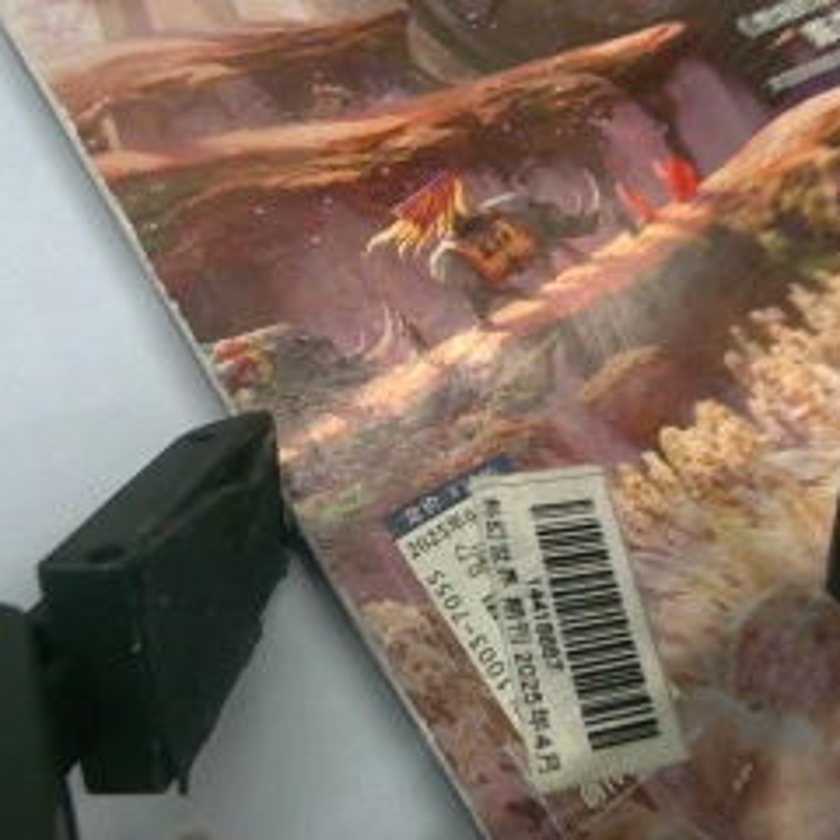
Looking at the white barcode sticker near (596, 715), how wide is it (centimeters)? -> 1.8 centimeters
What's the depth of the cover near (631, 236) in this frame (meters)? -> 0.133 meters
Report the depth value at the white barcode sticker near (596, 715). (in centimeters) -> 9.2 centimeters
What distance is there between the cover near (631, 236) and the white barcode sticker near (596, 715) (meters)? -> 0.081 meters
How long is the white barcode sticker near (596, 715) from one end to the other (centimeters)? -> 3.9 centimeters
